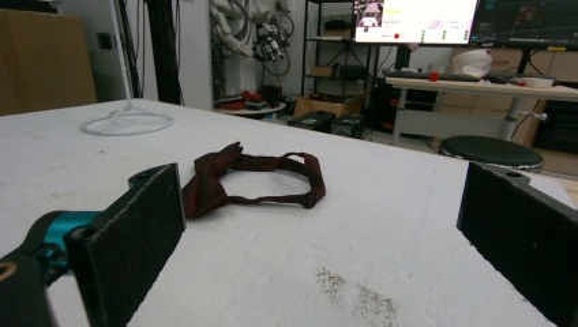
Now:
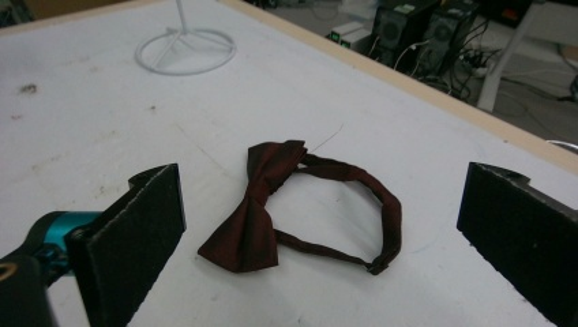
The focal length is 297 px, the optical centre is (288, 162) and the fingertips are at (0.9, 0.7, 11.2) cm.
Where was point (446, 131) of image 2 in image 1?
[349, 145]
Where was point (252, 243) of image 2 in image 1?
[206, 192]
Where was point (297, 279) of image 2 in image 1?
[248, 219]
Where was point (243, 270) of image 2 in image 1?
[200, 212]
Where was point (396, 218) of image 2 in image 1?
[315, 167]
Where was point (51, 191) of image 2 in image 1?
out of view
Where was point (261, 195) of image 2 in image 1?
[210, 171]
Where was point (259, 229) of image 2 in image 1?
[212, 184]
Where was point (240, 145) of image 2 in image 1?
[186, 163]
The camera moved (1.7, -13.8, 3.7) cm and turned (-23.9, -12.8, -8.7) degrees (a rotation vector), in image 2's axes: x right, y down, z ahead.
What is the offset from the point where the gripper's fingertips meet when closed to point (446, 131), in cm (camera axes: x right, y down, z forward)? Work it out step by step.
Same point in image 1: (349, 145)
Lens distortion: small
With the camera's turn undone = (349, 145) rotated by (23.9, 12.8, 8.7) degrees = (449, 20)
Shift in y = 20 - 131 = -111 px
Pixels from centre = 20 - 162 = -142 px
Depth = (focal length * move down - pixels from centre * move ahead) / shift = (297 * (-13.8) - (-142) * 3.7) / (-111) = (-4098.6 - (-525.4)) / (-111) = -3573.2 / (-111) = 32.2 cm
Right of the camera = (x - centre x) * depth / focal length = (446 - 288) * 32.2 / 297 = 17.1 cm
Down from the camera = (y - centre y) * depth / focal length = (131 - 162) * 32.2 / 297 = -3.4 cm
From the fingertips = (right, down, depth) - fingertips = (17.1, -3.4, 32.2) - (0.9, 0.7, 11.2) = (16.2, -4.1, 21.0) cm
Between the fingers? no
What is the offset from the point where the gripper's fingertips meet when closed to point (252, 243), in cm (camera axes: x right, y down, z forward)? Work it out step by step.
Same point in image 1: (206, 192)
Lens distortion: small
With the camera's turn undone = (206, 192) rotated by (23.9, 12.8, 8.7) degrees = (279, 58)
Shift in y = 58 - 243 = -185 px
Pixels from centre = 58 - 162 = -104 px
Depth = (focal length * move down - pixels from centre * move ahead) / shift = (297 * (-13.8) - (-104) * 3.7) / (-185) = (-4098.6 - (-384.8)) / (-185) = -3713.8 / (-185) = 20.1 cm
Right of the camera = (x - centre x) * depth / focal length = (252 - 288) * 20.1 / 297 = -2.4 cm
Down from the camera = (y - centre y) * depth / focal length = (243 - 162) * 20.1 / 297 = 5.5 cm
From the fingertips = (right, down, depth) - fingertips = (-2.4, 5.5, 20.1) - (0.9, 0.7, 11.2) = (-3.3, 4.8, 8.9) cm
Between the fingers? no
